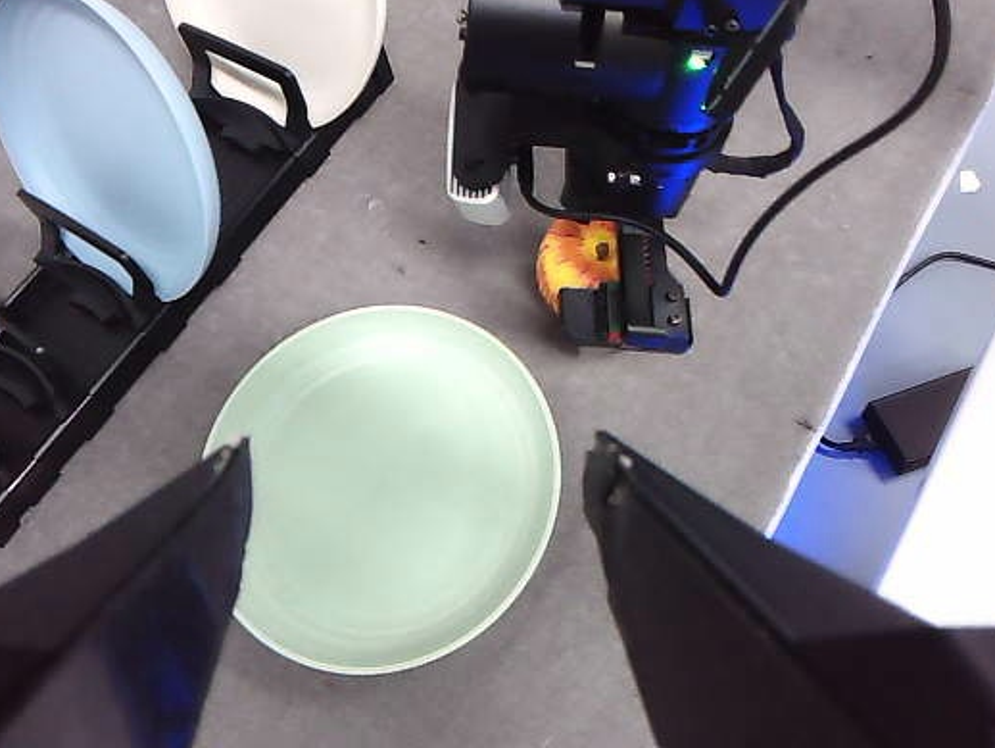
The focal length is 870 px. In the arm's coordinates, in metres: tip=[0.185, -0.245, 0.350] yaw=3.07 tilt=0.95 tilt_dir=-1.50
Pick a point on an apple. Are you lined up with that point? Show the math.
Apple: at (571, 254)
Where the gripper would land, going straight down: (576, 732)
Gap right in the picture: about 0.026 m
Gap up in the picture: about 0.220 m
Picture right, in the arm's axes = (cos(yaw), sin(yaw)) = (cos(3.07), sin(3.07)) = (-0.997, 0.072)
Picture up, in the arm's axes = (-sin(yaw), cos(yaw)) = (-0.072, -0.997)
Move = gap right * picture right + gap up * picture up = 0.026 * (-0.997, 0.072) + 0.220 * (-0.072, -0.997) = (-0.042, -0.217) m
Goal = tip + move = (0.185, -0.245) + (-0.042, -0.217) = (0.143, -0.462) m
Length of the move = sqrt((-0.042)^2 + (-0.217)^2) = 0.221 m
Lined up (within 0.02 m)? 0.221 >= 0.02, so no
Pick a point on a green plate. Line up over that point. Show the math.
Green plate: at (390, 489)
Where the gripper would land, going straight down: (576, 732)
Gap right in the picture: about -0.088 m
Gap up in the picture: about 0.122 m
Picture right, in the arm's axes = (cos(yaw), sin(yaw)) = (cos(3.07), sin(3.07)) = (-0.997, 0.072)
Picture up, in the arm's axes = (-sin(yaw), cos(yaw)) = (-0.072, -0.997)
Move = gap right * picture right + gap up * picture up = -0.088 * (-0.997, 0.072) + 0.122 * (-0.072, -0.997) = (0.079, -0.128) m
Goal = tip + move = (0.185, -0.245) + (0.079, -0.128) = (0.264, -0.373) m
Length of the move = sqrt(0.079^2 + (-0.128)^2) = 0.150 m
Lined up to begin with (within 0.02 m)? 0.150 >= 0.02, so no
